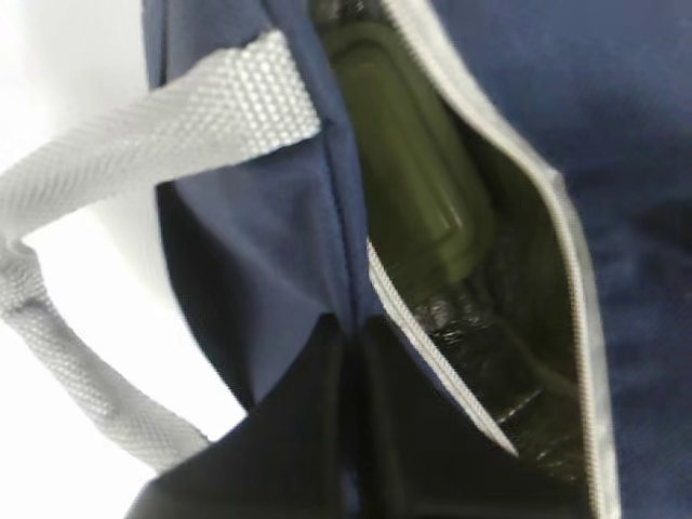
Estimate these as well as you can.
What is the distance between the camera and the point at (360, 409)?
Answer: 10.1 cm
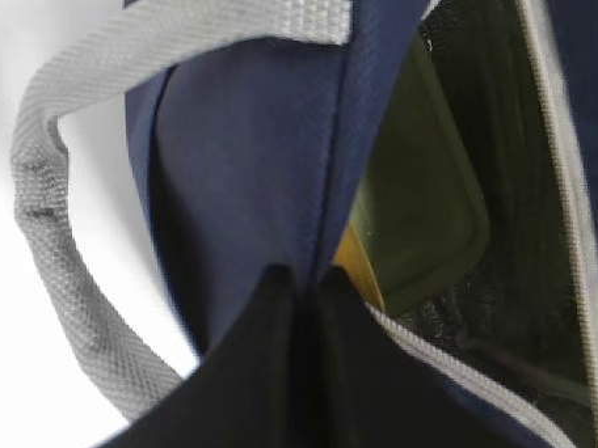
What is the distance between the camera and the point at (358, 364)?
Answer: 8.4 cm
